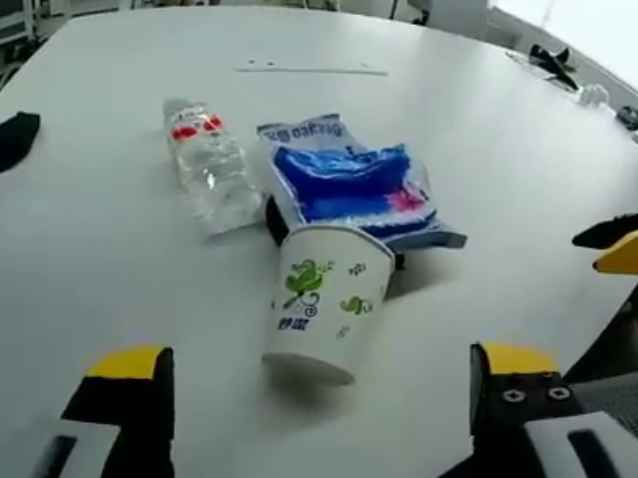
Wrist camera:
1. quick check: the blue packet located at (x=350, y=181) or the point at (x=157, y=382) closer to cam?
the point at (x=157, y=382)
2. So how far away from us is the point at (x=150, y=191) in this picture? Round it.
28 cm
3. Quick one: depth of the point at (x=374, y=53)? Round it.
70 cm
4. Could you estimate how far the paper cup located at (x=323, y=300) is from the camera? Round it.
18 cm
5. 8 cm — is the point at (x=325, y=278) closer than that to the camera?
no
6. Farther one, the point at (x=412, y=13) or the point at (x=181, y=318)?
the point at (x=412, y=13)
